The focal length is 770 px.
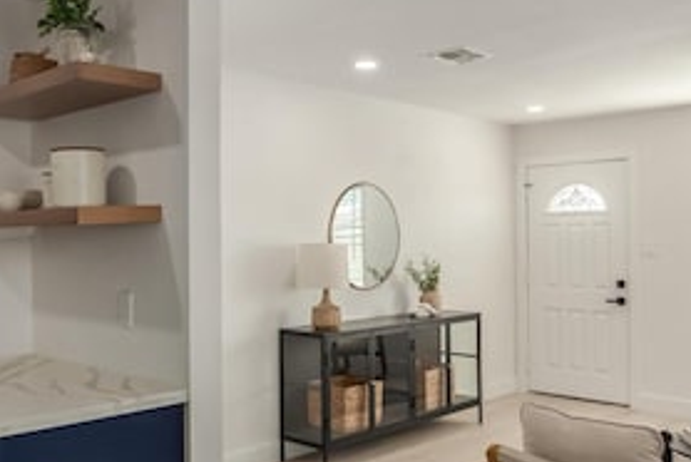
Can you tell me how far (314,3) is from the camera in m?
3.30

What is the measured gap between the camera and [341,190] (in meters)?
5.14

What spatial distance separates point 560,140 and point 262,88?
2953 millimetres

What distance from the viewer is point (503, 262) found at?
666 cm

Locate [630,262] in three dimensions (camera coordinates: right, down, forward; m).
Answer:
(2.21, 0.24, 6.11)

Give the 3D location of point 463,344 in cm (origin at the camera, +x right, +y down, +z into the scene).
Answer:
(89, 86, 591)

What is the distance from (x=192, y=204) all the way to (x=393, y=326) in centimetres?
271

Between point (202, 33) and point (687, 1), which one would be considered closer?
point (202, 33)

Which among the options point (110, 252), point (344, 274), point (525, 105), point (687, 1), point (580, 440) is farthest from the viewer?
point (525, 105)

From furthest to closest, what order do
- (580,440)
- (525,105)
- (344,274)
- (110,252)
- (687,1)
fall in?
1. (525,105)
2. (344,274)
3. (687,1)
4. (110,252)
5. (580,440)

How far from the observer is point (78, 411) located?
2149mm

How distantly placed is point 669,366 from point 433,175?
89.7 inches

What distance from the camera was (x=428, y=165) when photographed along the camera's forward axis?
587cm

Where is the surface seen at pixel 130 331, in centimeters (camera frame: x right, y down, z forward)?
(-75, 35, 264)

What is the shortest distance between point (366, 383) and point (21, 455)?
9.73 feet

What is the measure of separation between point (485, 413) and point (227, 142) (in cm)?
299

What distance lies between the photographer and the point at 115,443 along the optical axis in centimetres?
223

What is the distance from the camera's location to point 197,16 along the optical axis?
2.48 m

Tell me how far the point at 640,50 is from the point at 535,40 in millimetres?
639

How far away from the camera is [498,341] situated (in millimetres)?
6534

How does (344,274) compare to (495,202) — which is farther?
(495,202)

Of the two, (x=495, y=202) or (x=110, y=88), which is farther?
(x=495, y=202)

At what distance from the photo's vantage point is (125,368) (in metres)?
2.66
